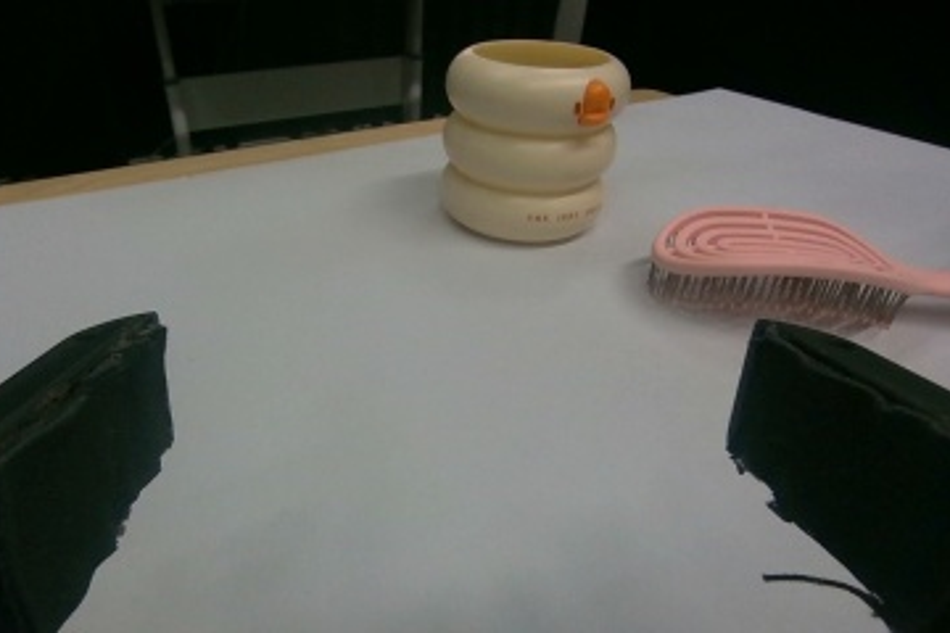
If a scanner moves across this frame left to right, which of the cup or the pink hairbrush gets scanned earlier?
the cup
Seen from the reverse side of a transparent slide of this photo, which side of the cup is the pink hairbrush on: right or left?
left
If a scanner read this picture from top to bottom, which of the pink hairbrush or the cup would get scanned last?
the pink hairbrush
